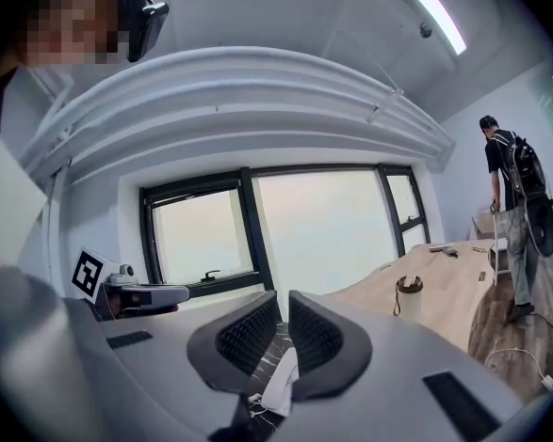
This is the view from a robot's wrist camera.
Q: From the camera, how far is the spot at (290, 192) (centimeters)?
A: 128.6 centimeters.
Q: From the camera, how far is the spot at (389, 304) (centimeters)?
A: 48.1 centimeters.
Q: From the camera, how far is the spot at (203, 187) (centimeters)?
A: 107.1 centimeters.
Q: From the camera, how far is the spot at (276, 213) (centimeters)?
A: 122.8 centimeters.
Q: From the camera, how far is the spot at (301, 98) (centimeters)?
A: 73.1 centimeters.
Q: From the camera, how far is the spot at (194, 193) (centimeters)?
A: 105.9 centimeters.
